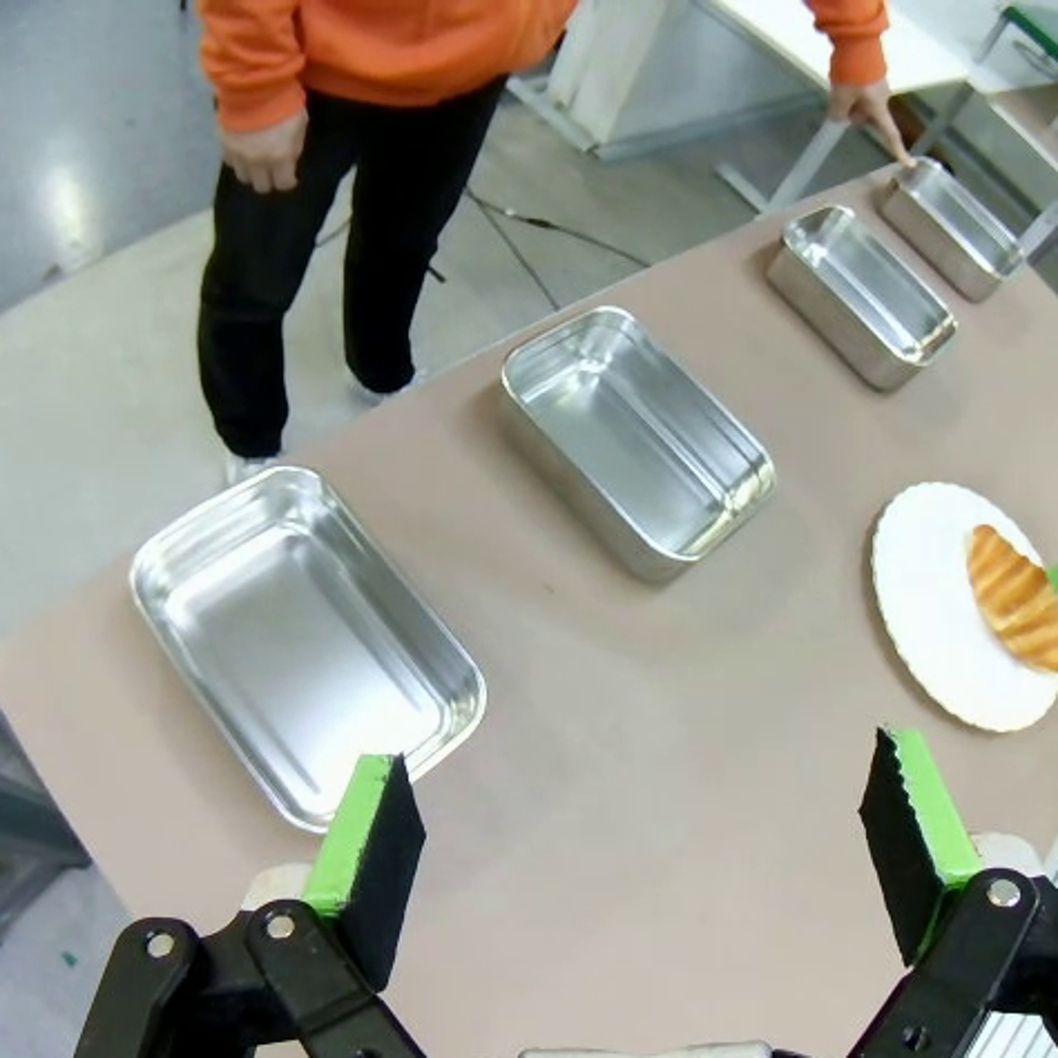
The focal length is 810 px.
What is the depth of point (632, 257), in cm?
195.2
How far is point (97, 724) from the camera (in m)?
0.386
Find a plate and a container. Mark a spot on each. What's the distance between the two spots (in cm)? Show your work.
Plate: at (945, 641), depth ≈ 60.5 cm
Container: at (652, 463), depth ≈ 59.2 cm
Offset across the image ≈ 27.7 cm
Depth offset = 60.5 - 59.2 = 1.3 cm
Straight-line distance = √(offset across the image² + depth offset²) = √(27.7² + 1.3²) = 27.7 cm
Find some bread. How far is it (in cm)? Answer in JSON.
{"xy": [1014, 592], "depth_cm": 61.2}
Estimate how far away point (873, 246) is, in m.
0.742
